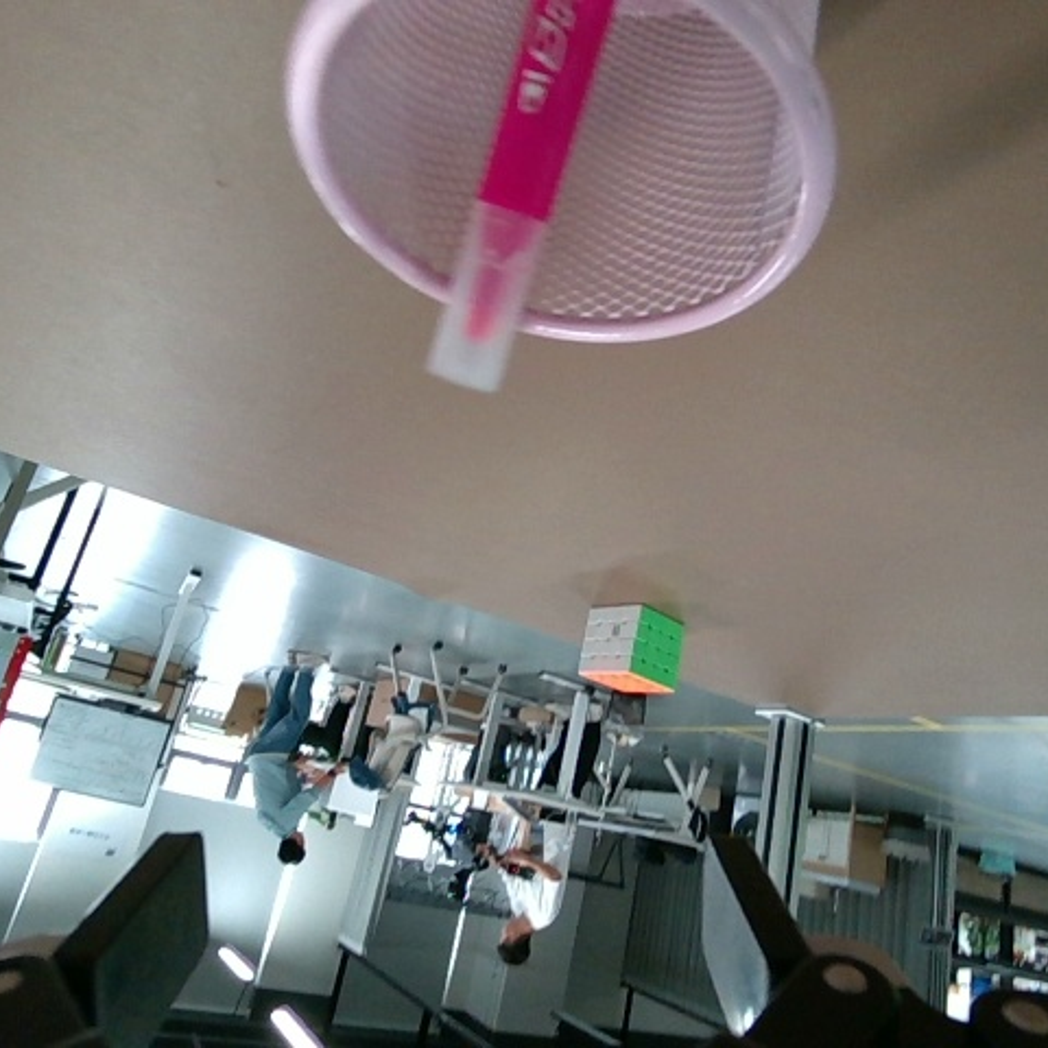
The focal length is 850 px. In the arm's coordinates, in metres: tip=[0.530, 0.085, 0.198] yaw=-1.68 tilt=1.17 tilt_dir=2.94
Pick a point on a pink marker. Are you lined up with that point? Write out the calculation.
Pink marker: at (538, 132)
Going straight down, the gripper lands at: (629, 70)
Gap right in the image ≈ -0.011 m
Gap up in the image ≈ 0.051 m (as if seen from straight overhead; perspective puts the point's pixel below the landing spot)
Image right, in the arm's axes = (cos(yaw), sin(yaw)) = (cos(-1.68), sin(-1.68)) = (-0.109, -0.994)
Image up, in the arm's axes = (-sin(yaw), cos(yaw)) = (0.994, -0.109)
Move = gap right · image right + gap up · image up = -0.011 · (-0.109, -0.994) + 0.051 · (0.994, -0.109) = (0.052, 0.005) m
Goal = tip + move = (0.530, 0.085) + (0.052, 0.005) = (0.582, 0.090) m
Distance to move = √(0.052² + 0.005²) = 0.052 m
Lined up (within 0.02 m)? 0.052 ≥ 0.02, so no
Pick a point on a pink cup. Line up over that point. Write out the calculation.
Pink cup: at (684, 197)
Going straight down, the gripper lands at: (629, 70)
Gap right in the image ≈ 0.018 m
Gap up in the image ≈ 0.033 m (as if seen from straight overhead; perspective puts the point's pixel below the landing spot)
Image right, in the arm's axes = (cos(yaw), sin(yaw)) = (cos(-1.68), sin(-1.68)) = (-0.109, -0.994)
Image up, in the arm's axes = (-sin(yaw), cos(yaw)) = (0.994, -0.109)
Move = gap right · image right + gap up · image up = 0.018 · (-0.109, -0.994) + 0.033 · (0.994, -0.109) = (0.031, -0.021) m
Goal = tip + move = (0.530, 0.085) + (0.031, -0.021) = (0.561, 0.064) m
Distance to move = √(0.031² + (-0.021)²) = 0.037 m
Lined up before moving (within 0.02 m)? 0.037 ≥ 0.02, so no
